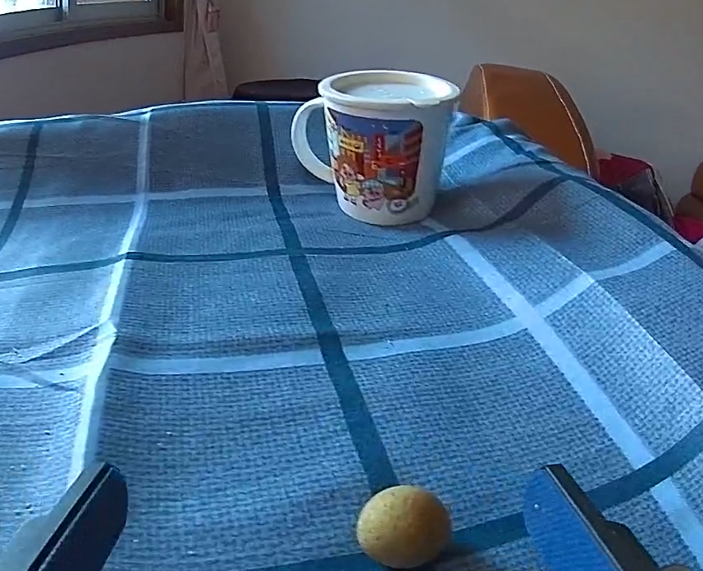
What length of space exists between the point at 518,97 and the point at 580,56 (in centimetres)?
114.4

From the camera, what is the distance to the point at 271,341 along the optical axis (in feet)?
0.74

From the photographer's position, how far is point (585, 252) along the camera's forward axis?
265mm

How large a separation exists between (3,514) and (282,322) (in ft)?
0.51

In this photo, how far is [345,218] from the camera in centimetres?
36.5

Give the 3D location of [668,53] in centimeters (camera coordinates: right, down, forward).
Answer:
(147.5, -110.0, 182.6)

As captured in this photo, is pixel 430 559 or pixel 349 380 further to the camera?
pixel 349 380

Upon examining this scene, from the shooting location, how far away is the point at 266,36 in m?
2.27

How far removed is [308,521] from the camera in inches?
5.80

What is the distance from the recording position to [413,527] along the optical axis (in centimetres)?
12.8

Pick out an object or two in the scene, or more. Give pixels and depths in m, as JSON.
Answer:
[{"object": "white cartoon-printed mug", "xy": [384, 153], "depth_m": 0.323}, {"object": "small yellowish round fruit", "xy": [403, 526], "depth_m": 0.128}, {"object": "blue plaid woven cloth", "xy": [235, 268], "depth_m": 0.285}]

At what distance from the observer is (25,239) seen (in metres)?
0.30

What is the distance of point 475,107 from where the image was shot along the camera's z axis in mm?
1272

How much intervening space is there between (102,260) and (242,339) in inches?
4.60

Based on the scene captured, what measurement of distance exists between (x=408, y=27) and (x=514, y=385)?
89.73 inches

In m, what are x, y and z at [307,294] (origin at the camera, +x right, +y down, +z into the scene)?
(-0.023, 0.005, 0.266)

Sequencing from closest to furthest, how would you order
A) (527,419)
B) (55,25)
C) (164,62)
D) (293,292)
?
(527,419) < (293,292) < (55,25) < (164,62)
